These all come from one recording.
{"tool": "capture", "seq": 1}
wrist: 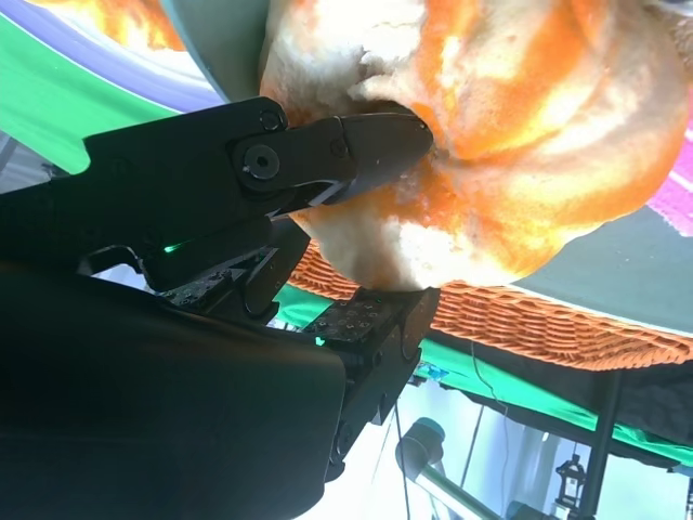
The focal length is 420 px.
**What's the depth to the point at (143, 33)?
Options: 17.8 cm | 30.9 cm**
17.8 cm

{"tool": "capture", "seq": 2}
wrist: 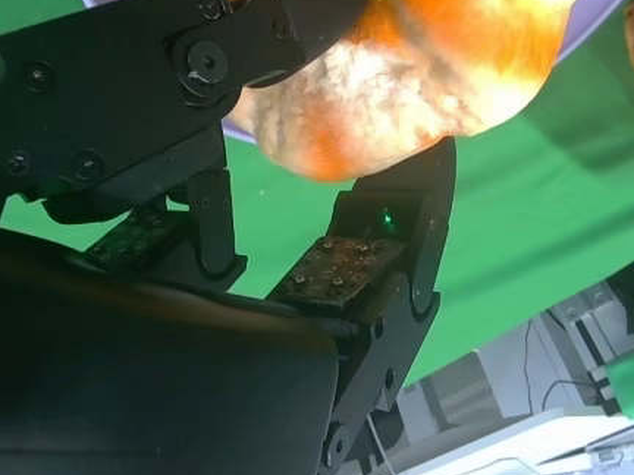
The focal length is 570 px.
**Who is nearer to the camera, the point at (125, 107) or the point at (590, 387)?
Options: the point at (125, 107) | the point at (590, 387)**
the point at (125, 107)

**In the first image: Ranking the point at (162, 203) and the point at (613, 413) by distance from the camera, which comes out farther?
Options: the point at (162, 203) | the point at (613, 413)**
the point at (613, 413)

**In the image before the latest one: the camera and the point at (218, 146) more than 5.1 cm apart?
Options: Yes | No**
Yes

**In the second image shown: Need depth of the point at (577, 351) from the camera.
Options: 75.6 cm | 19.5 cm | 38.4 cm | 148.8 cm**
75.6 cm

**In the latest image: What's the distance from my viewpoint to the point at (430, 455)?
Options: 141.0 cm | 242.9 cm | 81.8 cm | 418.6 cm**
81.8 cm

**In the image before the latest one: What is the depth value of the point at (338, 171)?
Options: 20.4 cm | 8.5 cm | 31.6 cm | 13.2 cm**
8.5 cm

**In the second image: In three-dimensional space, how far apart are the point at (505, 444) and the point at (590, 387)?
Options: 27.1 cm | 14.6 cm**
14.6 cm

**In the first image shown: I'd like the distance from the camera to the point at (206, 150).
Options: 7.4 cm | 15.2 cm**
7.4 cm

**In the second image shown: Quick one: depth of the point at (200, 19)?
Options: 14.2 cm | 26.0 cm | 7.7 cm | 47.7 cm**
7.7 cm

